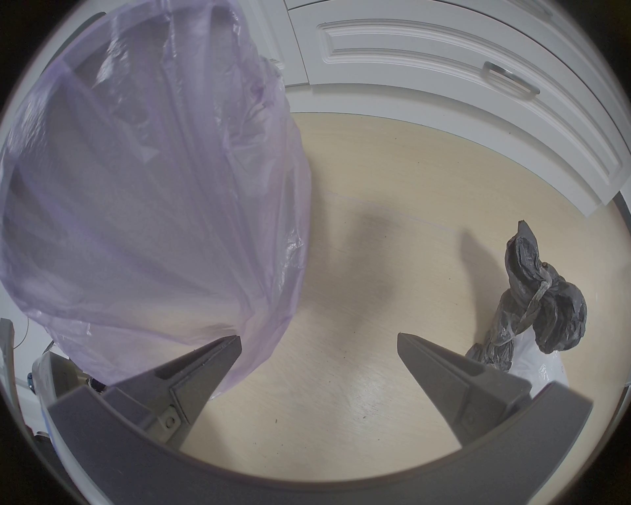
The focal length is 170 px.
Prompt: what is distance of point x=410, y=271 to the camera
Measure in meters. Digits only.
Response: 0.19

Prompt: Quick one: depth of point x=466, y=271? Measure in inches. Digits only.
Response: 7

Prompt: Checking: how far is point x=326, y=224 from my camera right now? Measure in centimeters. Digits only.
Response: 24

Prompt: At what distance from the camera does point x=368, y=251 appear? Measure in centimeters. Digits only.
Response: 21

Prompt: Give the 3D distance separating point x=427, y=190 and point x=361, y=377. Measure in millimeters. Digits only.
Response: 272

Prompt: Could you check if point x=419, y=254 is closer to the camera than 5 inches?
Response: Nope.

